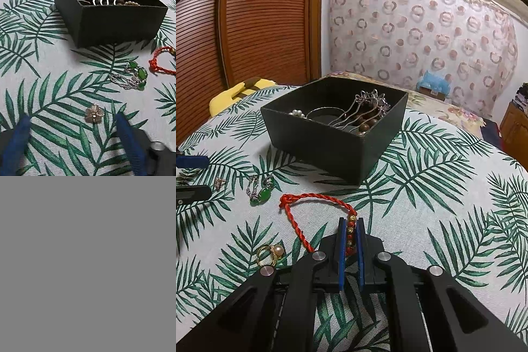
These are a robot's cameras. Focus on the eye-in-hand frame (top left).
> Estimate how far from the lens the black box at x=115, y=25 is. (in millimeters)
174 mm.
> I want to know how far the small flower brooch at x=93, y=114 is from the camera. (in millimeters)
135 mm.
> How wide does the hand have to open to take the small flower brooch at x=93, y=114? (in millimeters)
16 mm.
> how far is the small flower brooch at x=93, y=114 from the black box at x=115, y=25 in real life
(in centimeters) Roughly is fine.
10 cm.
